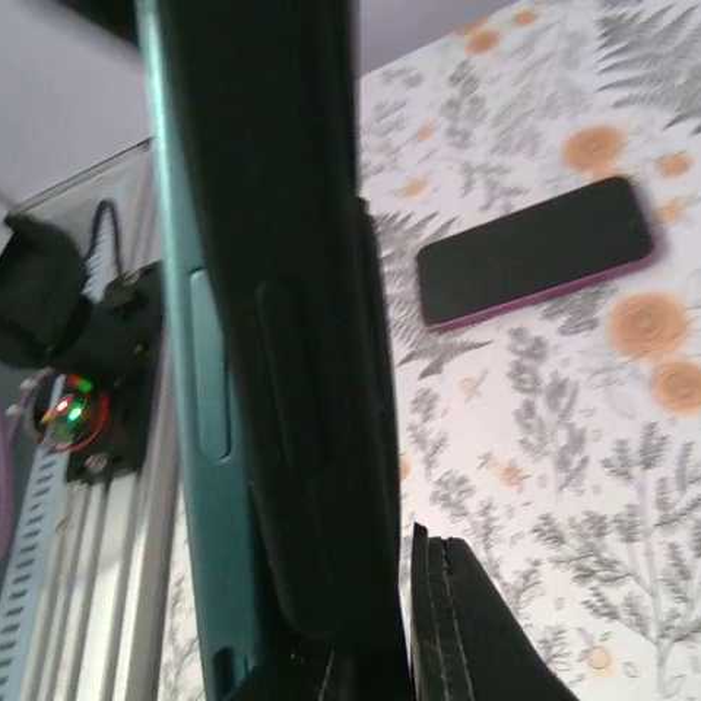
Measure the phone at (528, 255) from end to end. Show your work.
True size ≈ 14.2 cm
Opposite edges: (421, 294), (643, 215)
Size in pixels = √((643 − 421)² + (294 − 215)²) = 236 px
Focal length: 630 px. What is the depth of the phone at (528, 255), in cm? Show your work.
Depth = focal length × true size / size in pixels = 630 × 14.2 / 236 = 37.9 cm
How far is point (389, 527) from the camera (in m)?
0.059
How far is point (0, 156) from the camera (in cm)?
69.8
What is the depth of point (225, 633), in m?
0.064
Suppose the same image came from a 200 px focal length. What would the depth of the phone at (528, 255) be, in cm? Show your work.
Depth = focal length × true size / size in pixels = 200 × 14.2 / 236 = 12.0 cm
